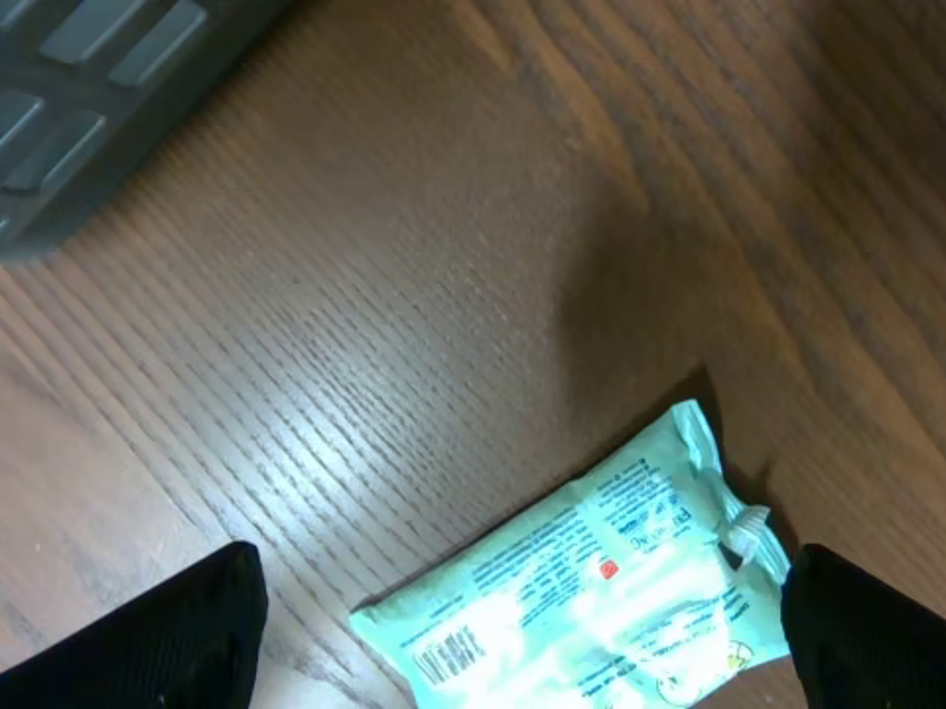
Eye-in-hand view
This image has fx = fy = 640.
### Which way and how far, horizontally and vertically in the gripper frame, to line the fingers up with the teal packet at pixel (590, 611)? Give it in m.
right 0.022 m, down 0.084 m

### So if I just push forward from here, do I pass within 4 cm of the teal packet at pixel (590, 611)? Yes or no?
no

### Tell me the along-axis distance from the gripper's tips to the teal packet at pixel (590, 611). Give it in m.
about 0.071 m

